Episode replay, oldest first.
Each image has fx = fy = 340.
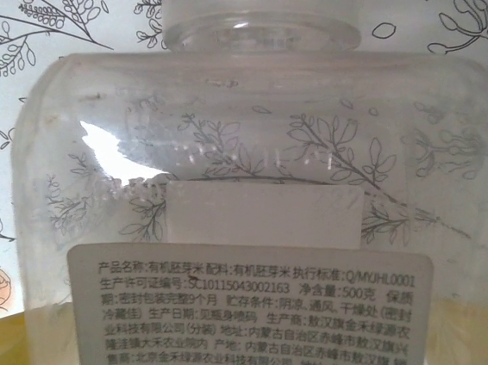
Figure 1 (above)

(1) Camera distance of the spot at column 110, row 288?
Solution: 2.4 inches
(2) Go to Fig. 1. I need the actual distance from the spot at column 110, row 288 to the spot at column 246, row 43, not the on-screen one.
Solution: 2.9 inches
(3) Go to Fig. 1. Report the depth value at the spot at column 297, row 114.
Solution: 3.9 inches
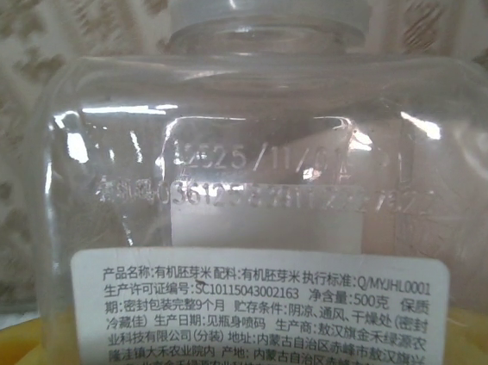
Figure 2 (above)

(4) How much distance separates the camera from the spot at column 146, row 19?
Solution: 11.6 inches
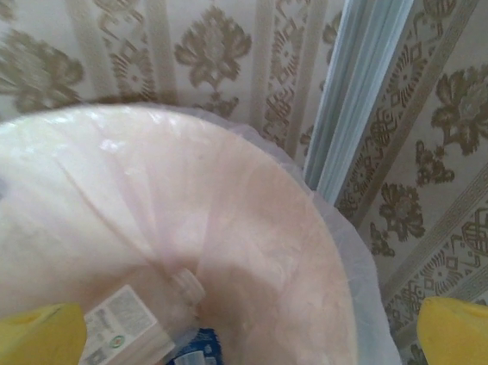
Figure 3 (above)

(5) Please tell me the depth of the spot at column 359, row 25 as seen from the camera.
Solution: 11.9 inches
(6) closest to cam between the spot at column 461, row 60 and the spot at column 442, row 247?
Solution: The spot at column 461, row 60
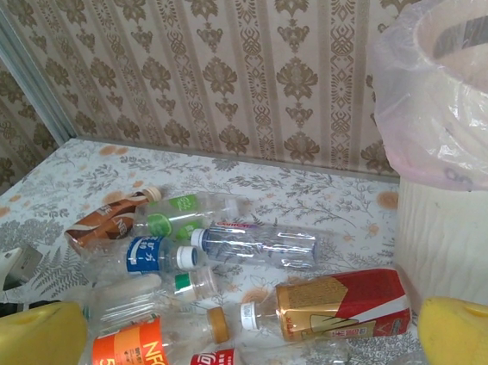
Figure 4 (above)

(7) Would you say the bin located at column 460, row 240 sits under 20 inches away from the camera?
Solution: Yes
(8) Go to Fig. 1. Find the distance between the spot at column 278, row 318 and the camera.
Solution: 2.4 inches
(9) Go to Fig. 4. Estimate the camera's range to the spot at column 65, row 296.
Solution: 19.7 inches
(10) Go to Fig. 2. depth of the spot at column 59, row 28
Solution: 11.8 inches
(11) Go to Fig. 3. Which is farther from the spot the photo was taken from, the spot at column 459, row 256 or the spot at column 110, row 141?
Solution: The spot at column 459, row 256
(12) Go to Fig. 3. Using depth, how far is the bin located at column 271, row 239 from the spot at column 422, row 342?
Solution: 5.7 inches
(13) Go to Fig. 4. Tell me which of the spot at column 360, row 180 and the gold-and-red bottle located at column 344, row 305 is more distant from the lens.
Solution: The spot at column 360, row 180
